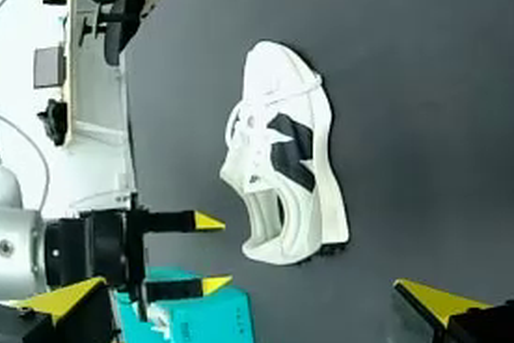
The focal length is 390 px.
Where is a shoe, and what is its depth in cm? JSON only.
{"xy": [278, 129], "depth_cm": 46.3}
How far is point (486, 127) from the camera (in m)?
0.313
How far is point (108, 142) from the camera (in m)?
3.392
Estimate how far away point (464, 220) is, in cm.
33.4
